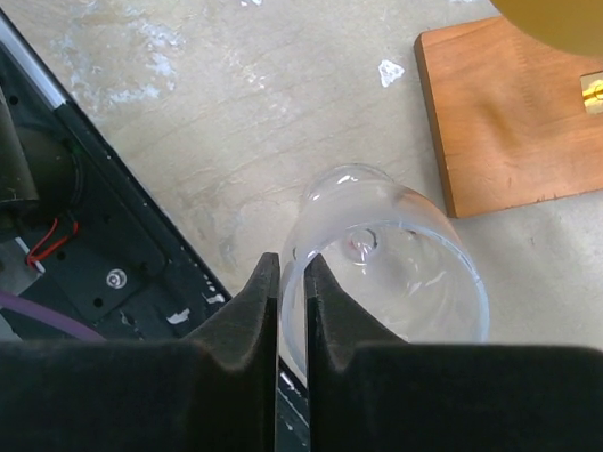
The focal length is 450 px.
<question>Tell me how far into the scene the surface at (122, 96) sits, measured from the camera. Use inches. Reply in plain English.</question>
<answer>Seen from the camera, the surface at (122, 96) lies at a depth of 12 inches.</answer>
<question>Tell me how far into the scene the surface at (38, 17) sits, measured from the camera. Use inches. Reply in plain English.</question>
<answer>Seen from the camera, the surface at (38, 17) lies at a depth of 12 inches.</answer>
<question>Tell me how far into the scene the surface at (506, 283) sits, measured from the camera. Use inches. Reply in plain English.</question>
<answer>Seen from the camera, the surface at (506, 283) lies at a depth of 12 inches.</answer>
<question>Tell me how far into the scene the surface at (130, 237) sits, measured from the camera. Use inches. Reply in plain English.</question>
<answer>Seen from the camera, the surface at (130, 237) lies at a depth of 12 inches.</answer>
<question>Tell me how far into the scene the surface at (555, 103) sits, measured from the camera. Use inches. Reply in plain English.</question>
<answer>Seen from the camera, the surface at (555, 103) lies at a depth of 11 inches.</answer>
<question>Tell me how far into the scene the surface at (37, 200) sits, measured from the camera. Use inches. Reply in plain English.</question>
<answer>Seen from the camera, the surface at (37, 200) lies at a depth of 8 inches.</answer>
